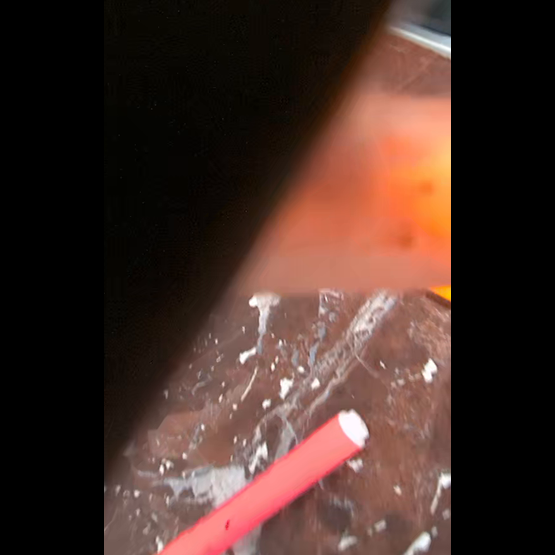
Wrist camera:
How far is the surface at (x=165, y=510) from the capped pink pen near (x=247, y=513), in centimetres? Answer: Approx. 5.2 cm
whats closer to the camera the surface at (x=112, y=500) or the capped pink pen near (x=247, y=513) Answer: The capped pink pen near (x=247, y=513)
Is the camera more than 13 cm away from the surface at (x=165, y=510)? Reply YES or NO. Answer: YES
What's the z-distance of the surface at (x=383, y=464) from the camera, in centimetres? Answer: Approx. 19.5 cm
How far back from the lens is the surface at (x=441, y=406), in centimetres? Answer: Approx. 19.1 cm
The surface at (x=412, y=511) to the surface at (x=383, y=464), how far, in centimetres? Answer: Approx. 1.9 cm
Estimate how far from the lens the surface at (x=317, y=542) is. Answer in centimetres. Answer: Approx. 19.9 cm
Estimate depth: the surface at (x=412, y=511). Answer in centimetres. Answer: Approx. 18.5 cm
